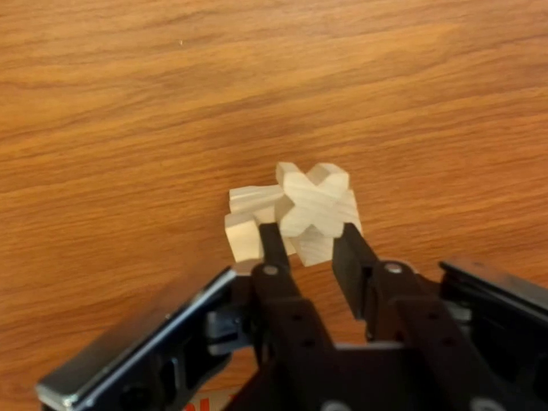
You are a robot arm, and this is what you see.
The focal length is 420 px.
How do the topmost pale block near [318, 197] and the surface at [415, 153] compare, which is closer to the camera?
The topmost pale block near [318, 197] is nearer.

What's the distance to the surface at [424, 113] from the camera position? Measure in millimeters.
I'd say 288 millimetres.

Estimate the real-world distance between the topmost pale block near [318, 197] and the surface at [92, 389]. Measure in millimeters.
I'd say 115 millimetres.

Depth reading at the surface at [129, 224]? Measure in millimeters.
Estimated at 282 millimetres.

Which of the surface at [92, 389] or the surface at [214, 381] is the shorter distance from the camera?
Pretty sure it's the surface at [92, 389].

Is the surface at [475, 120] less than 100 millimetres out from the lens? (Y/N)
N

Report the depth value at the surface at [445, 264]. Measure in millimeters.
Roughly 128 millimetres from the viewpoint.

